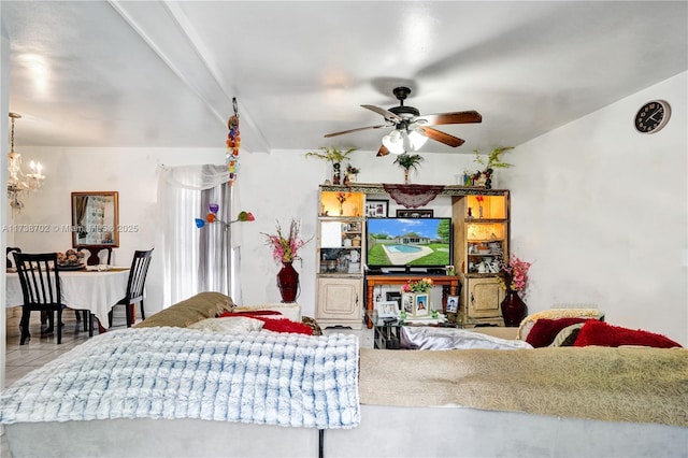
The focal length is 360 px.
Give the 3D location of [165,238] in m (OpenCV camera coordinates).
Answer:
(-2.60, 0.13, 5.19)

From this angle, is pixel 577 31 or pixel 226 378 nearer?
pixel 226 378

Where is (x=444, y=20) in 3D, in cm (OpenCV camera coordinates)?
(57, -117, 202)

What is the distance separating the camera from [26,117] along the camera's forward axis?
152 inches

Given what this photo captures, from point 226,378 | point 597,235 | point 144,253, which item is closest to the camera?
point 226,378

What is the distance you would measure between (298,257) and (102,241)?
292 cm

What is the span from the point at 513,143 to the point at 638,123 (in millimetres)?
1687

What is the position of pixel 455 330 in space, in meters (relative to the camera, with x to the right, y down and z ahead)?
(0.51, 0.46, 1.63)

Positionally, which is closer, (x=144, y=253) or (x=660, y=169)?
(x=660, y=169)

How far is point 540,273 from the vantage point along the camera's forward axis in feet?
14.2

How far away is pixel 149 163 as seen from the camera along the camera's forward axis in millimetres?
5227

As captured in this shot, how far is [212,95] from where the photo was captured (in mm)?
2986

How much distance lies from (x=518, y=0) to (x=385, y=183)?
3.38 meters

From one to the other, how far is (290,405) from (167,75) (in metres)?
2.74

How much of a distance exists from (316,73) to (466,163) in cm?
327

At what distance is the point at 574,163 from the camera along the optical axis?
3.75 m

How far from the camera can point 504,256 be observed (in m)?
4.95

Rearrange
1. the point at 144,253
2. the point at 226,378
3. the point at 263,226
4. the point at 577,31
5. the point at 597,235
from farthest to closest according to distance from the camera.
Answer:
the point at 263,226 > the point at 144,253 > the point at 597,235 > the point at 577,31 > the point at 226,378

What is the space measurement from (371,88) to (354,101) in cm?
32

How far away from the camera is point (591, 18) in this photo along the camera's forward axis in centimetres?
200

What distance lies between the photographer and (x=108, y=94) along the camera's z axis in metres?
3.17

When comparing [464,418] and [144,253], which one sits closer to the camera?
[464,418]

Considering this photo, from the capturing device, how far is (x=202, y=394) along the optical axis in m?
1.05
